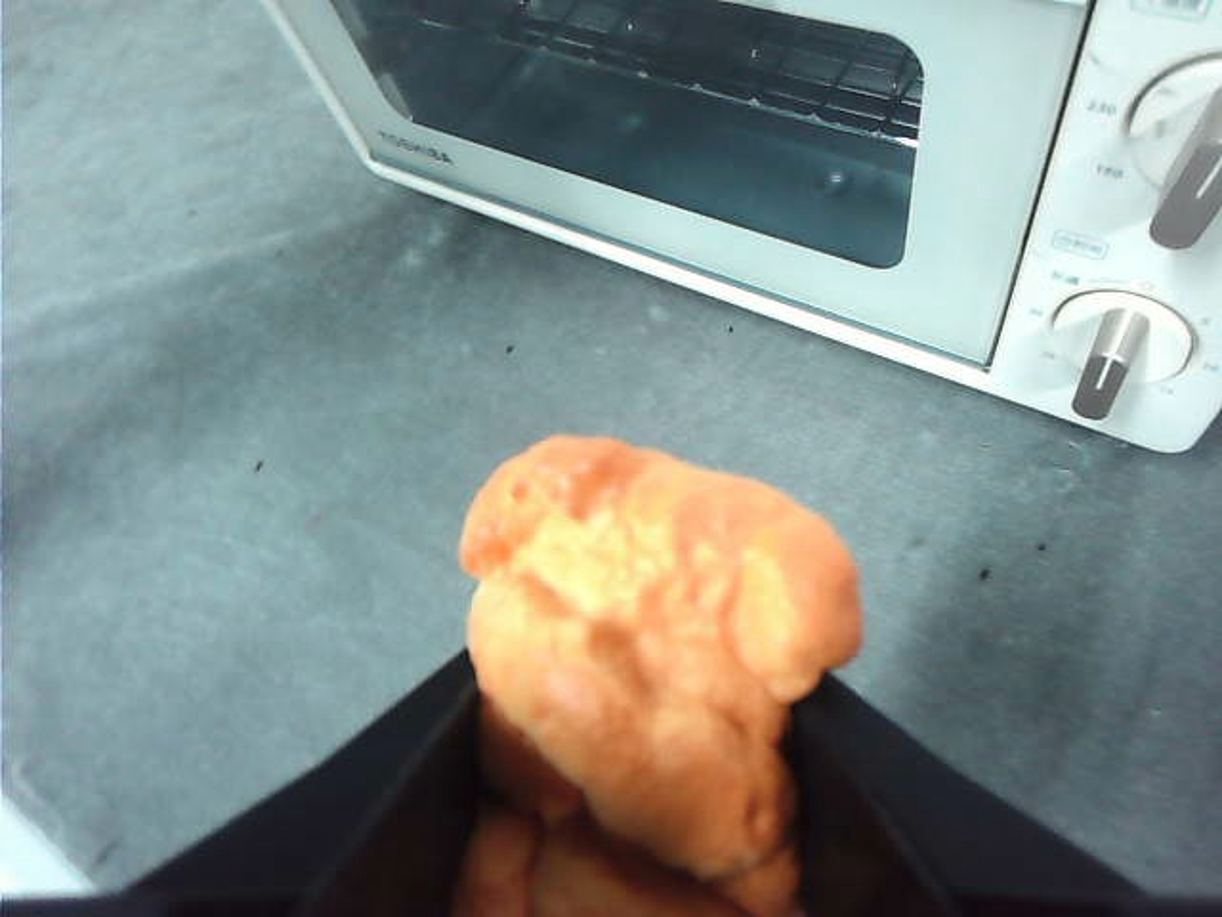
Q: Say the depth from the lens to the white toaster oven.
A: About 22.5cm from the camera.
